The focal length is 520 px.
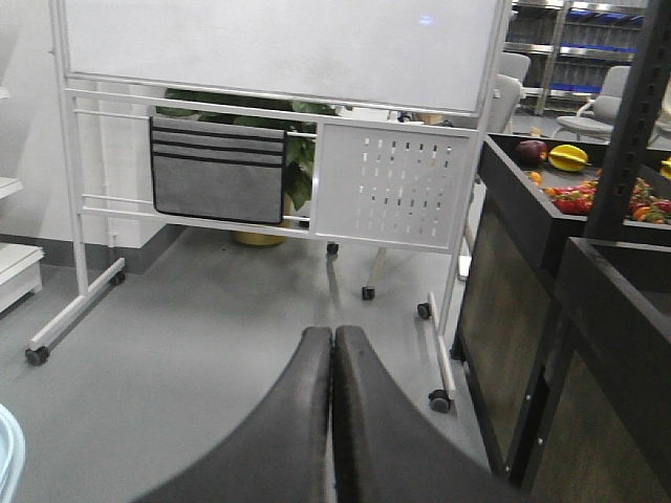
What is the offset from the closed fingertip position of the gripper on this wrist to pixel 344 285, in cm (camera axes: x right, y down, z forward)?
(4.8, 18.2, 210.4)

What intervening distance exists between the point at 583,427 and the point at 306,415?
0.89m

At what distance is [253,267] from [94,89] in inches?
37.27

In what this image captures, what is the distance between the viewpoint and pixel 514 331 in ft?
3.95

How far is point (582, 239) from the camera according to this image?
2.761 ft

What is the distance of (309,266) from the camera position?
93.07 inches

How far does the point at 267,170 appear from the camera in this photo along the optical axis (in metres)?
1.55

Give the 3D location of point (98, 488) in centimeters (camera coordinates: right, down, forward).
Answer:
(-53.7, 57.9, 120.0)

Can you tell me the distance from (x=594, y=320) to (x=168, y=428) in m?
1.11

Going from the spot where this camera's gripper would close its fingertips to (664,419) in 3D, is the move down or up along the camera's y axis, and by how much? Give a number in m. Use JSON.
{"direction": "down", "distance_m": 0.167}

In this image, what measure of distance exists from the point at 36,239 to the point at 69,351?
2.333 feet

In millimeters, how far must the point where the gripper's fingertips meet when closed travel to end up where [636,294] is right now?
660

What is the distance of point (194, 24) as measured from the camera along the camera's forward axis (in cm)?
143.2

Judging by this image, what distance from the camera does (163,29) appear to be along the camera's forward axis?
4.738 ft

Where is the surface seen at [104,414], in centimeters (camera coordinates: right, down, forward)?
(-61.6, 48.1, 141.2)

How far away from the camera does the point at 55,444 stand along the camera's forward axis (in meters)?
1.30

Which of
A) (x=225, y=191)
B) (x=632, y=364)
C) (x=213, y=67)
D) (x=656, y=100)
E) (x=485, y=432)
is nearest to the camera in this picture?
(x=632, y=364)

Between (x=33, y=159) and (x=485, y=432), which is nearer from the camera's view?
(x=485, y=432)

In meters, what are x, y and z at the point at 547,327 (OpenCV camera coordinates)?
(0.409, 0.174, 0.995)

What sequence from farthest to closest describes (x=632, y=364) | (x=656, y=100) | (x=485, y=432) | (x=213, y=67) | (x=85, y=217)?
(x=85, y=217)
(x=213, y=67)
(x=485, y=432)
(x=656, y=100)
(x=632, y=364)

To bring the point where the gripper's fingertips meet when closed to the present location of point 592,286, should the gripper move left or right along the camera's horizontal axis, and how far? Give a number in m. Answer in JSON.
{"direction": "right", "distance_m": 0.370}

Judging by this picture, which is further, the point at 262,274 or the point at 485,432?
the point at 262,274

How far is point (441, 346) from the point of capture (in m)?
1.68

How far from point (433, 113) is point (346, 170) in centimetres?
29.8

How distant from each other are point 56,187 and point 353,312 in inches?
49.43

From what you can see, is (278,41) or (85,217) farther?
(85,217)

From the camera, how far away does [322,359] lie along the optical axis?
0.10 m
